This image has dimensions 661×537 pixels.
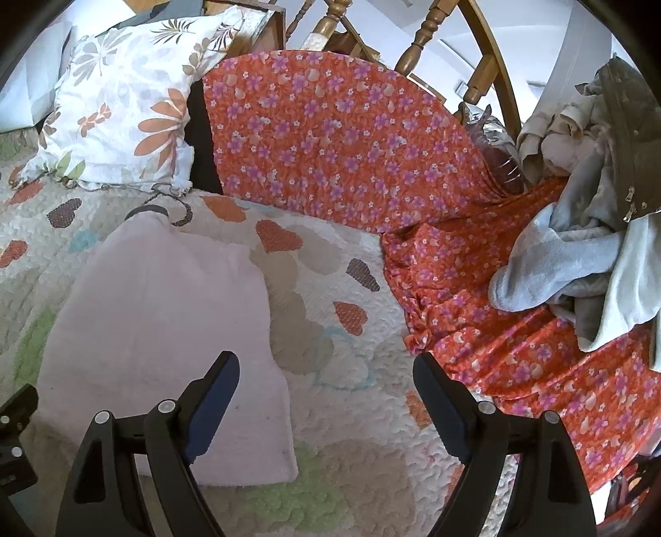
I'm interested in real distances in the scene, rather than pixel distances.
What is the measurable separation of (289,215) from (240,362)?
36.6 centimetres

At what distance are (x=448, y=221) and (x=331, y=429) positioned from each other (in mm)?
536

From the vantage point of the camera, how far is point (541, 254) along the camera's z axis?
270mm

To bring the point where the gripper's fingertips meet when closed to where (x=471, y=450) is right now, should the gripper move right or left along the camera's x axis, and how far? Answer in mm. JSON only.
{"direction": "right", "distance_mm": 42}

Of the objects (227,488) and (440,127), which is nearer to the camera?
(227,488)

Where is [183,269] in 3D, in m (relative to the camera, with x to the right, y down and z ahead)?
(-0.148, -0.016, 0.234)

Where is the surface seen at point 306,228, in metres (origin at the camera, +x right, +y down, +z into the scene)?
(-0.040, -0.110, 0.491)

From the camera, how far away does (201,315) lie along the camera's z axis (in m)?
0.212

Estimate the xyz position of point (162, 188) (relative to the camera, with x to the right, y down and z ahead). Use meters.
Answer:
(-0.292, -0.170, 0.360)

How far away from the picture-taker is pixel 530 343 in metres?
0.323

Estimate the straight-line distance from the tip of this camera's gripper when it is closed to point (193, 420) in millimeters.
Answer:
78

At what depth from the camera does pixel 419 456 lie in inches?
9.38

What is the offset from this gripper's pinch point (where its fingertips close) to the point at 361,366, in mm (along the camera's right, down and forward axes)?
(44, 70, 188)

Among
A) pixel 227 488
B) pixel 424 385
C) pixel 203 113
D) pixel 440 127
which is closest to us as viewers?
pixel 424 385

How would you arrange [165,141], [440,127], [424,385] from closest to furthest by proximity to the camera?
[424,385] → [165,141] → [440,127]

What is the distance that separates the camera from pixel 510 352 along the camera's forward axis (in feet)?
1.099

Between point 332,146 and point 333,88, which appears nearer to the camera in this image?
point 333,88

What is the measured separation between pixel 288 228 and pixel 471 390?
0.437m

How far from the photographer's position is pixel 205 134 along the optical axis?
40.2cm

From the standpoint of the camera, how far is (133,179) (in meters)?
0.330

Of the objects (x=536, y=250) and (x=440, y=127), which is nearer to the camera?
(x=536, y=250)

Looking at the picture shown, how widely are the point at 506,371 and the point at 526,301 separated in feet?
0.408

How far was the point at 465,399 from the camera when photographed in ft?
0.240

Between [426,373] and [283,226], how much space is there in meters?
0.409

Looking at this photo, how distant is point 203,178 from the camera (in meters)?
0.453

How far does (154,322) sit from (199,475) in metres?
0.130

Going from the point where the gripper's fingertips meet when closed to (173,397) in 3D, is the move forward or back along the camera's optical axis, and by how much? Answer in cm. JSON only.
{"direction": "forward", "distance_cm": 2.4}
